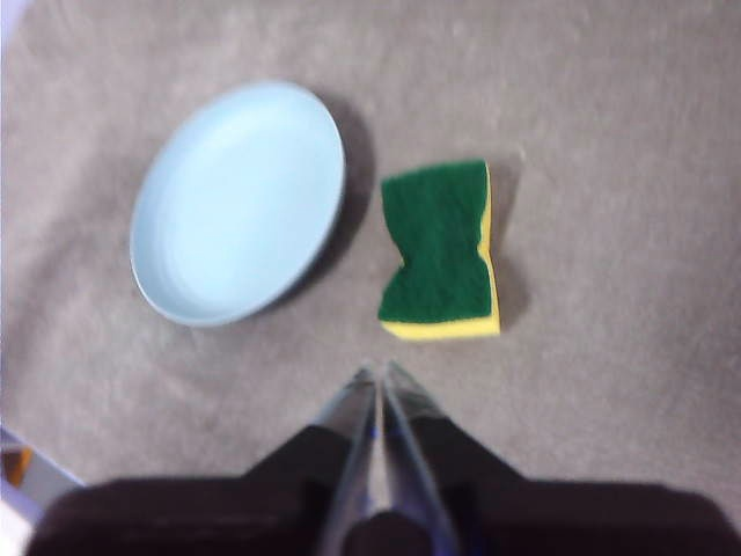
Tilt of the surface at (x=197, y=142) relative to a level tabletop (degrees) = 23 degrees
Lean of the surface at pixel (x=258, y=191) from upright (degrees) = 89 degrees
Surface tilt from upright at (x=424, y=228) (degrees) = 77 degrees
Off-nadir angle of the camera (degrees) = 33 degrees
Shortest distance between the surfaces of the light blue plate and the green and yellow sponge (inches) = 1.5 inches
